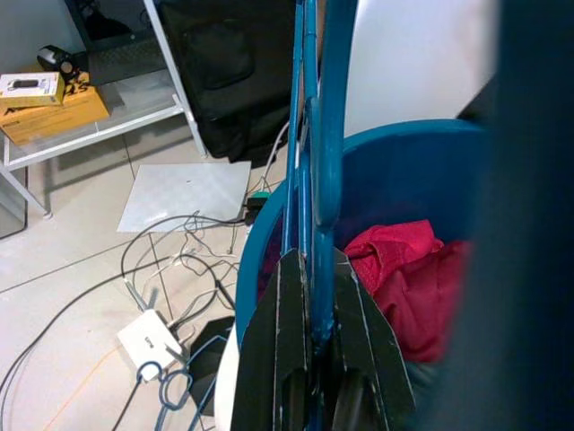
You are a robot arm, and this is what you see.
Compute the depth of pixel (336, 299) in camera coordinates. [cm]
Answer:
7.5 cm
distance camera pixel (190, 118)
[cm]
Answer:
106.3 cm
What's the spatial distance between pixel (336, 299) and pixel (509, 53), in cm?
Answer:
5.8 cm
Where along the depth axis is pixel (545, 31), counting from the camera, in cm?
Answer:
6.5 cm
